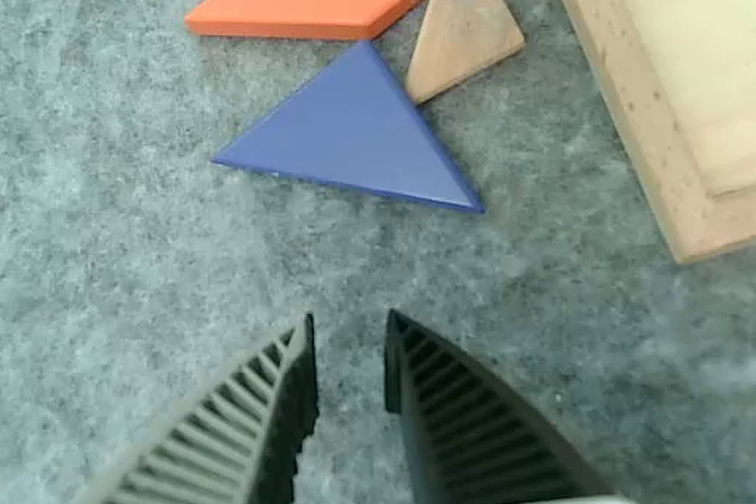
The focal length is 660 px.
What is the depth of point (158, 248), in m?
0.17
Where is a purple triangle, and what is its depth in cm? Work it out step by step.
Position in the image: (351, 143)
Edge pixels: (347, 188), (374, 47)
Size in pixels = sqrt((374 - 347)**2 + (188 - 47)**2) = 144 px
Actual size ~ 3.3 cm
Depth = focal length * actual size / size in pixels = 660 * 3.3 / 144 = 15.1 cm
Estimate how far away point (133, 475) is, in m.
0.09
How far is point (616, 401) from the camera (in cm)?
14.2
